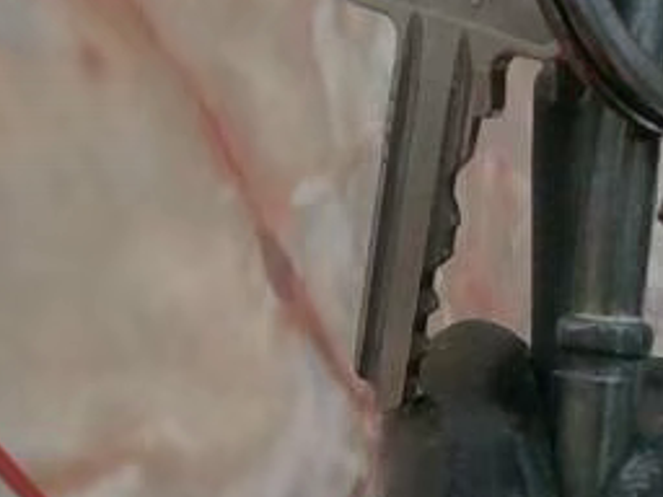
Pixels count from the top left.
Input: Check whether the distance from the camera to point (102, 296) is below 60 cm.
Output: Yep
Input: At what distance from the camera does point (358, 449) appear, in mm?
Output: 554 mm
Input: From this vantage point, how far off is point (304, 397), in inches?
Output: 19.9 in
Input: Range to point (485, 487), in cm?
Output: 6.7 cm
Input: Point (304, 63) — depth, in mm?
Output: 473 mm
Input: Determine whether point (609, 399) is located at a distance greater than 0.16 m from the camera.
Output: Nope
